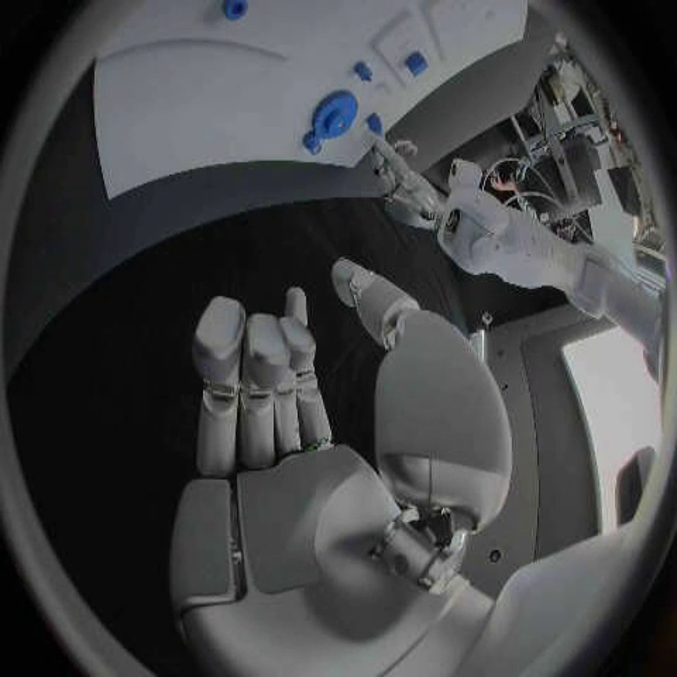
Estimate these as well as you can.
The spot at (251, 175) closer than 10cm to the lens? No
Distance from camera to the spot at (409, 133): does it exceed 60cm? No
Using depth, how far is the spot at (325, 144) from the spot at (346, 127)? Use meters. 0.054m
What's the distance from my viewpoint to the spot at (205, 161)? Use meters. 0.136m
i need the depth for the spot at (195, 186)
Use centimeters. 15.6cm
